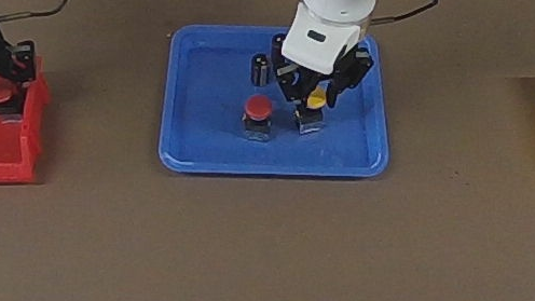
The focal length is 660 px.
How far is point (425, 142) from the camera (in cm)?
100.2
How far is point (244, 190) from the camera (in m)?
0.950
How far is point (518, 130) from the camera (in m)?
1.014
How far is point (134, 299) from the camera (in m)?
0.861
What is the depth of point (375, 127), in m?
0.996
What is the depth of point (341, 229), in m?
0.921
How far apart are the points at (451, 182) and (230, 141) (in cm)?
33.0
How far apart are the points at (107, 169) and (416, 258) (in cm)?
45.5
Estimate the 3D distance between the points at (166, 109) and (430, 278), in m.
0.446
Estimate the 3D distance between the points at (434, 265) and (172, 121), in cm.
42.3
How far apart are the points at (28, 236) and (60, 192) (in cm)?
7.4
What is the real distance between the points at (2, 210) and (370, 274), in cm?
51.5
